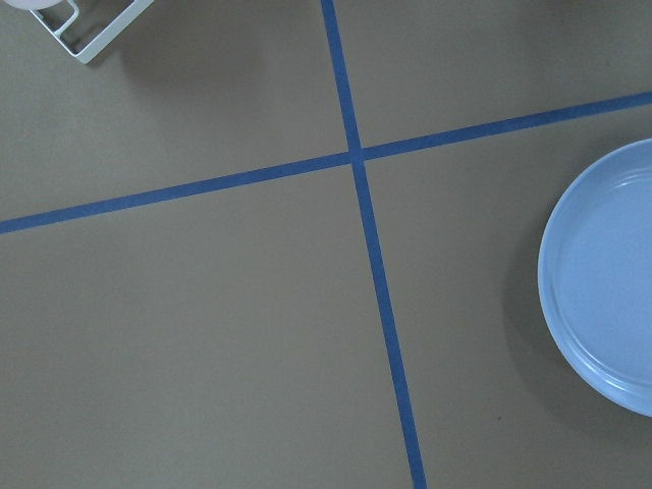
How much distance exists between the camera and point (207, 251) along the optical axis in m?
0.374

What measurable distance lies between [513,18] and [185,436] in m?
0.414

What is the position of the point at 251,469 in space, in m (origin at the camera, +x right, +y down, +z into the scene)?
(-0.058, 0.172, 0.365)

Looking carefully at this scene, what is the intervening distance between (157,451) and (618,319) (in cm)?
36.7

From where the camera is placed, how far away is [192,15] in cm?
38.1

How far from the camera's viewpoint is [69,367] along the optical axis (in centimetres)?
37.6

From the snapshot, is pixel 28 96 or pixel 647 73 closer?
pixel 647 73

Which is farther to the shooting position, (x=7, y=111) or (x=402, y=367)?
(x=7, y=111)

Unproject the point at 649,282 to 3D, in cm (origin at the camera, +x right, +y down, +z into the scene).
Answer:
(24.4, 2.7, 35.5)

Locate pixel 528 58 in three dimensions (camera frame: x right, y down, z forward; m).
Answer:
(0.157, -0.146, 0.366)

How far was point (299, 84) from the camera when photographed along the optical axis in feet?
1.230

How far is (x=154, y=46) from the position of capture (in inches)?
15.04

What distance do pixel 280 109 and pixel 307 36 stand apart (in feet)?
0.205

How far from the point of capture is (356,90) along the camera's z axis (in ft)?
1.221

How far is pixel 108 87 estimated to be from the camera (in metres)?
0.383

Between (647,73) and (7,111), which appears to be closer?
(647,73)

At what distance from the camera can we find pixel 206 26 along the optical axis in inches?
14.98

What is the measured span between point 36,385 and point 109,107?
23.1 cm

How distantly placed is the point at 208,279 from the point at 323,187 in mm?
116

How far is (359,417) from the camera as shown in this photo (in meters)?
0.362

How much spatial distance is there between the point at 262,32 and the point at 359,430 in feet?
1.056
